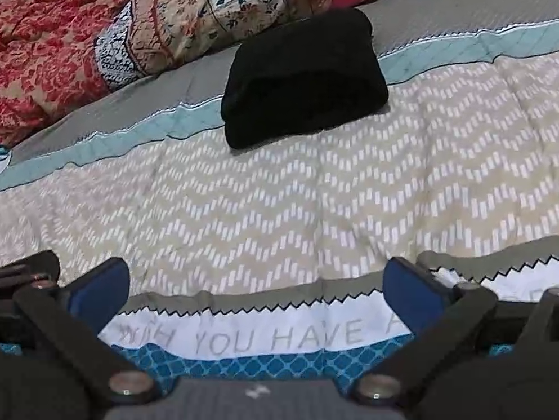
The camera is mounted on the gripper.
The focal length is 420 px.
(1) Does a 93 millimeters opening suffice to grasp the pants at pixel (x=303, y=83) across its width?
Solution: no
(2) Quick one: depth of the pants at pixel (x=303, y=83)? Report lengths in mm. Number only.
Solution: 454
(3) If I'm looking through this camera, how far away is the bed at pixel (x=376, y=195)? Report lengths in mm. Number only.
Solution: 352
